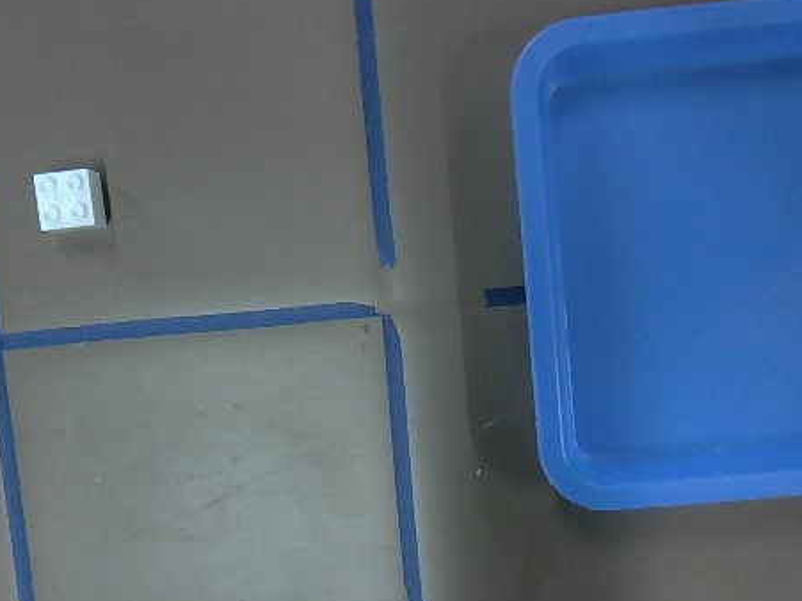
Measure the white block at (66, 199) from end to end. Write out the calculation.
Physical span ≈ 3.5 cm
Endpoints: (38, 203), (101, 196)
Apparent span = √((101 − 38)² + (203 − 196)²) = 63 px
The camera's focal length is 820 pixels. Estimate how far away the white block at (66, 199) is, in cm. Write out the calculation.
Distance = focal length × physical span ÷ apparent span = 820 × 3.5 ÷ 63 = 45.6 cm
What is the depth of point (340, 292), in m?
0.486
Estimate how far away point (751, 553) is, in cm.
49.0
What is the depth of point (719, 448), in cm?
48.2
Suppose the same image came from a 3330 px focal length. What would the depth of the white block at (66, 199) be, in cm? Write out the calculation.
Distance = focal length × physical span ÷ apparent span = 3330 × 3.5 ÷ 63 = 185.0 cm
